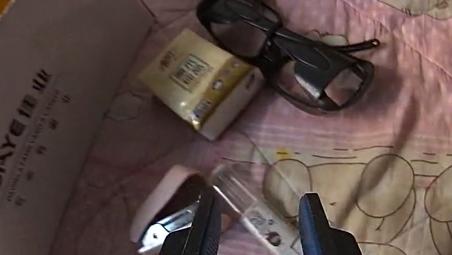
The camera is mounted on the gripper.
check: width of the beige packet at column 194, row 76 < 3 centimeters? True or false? False.
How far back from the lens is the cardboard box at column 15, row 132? 18.2 centimeters.
